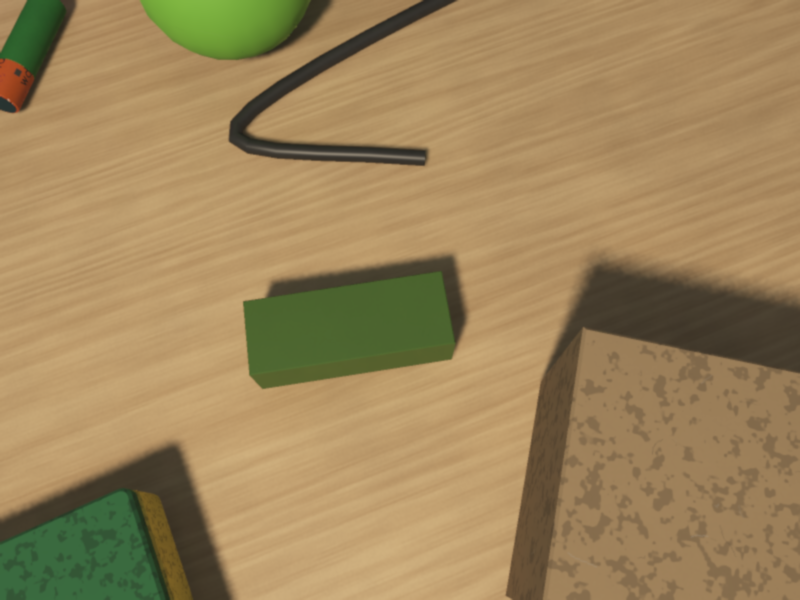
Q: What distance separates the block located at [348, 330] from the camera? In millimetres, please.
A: 228
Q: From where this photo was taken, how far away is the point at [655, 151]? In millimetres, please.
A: 272
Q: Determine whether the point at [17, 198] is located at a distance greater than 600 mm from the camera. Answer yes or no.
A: No
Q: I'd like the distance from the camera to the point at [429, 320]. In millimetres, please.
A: 228
